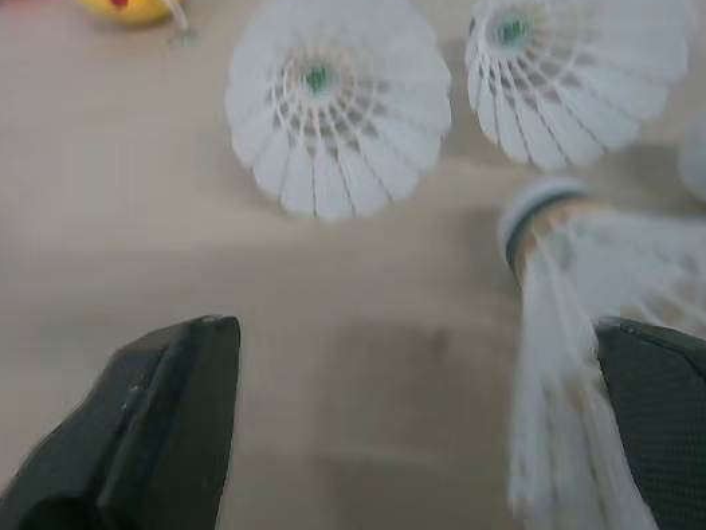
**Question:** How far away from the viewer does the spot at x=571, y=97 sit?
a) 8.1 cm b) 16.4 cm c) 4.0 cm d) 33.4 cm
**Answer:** b)

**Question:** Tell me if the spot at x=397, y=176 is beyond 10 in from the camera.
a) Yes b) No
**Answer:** b)

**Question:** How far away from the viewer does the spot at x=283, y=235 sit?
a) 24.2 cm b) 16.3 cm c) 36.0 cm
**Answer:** b)

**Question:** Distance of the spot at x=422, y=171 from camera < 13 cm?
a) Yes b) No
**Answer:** b)

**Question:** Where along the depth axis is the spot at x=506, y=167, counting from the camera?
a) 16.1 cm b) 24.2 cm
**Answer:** a)

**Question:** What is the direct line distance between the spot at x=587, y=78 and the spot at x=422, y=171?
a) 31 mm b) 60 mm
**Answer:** b)

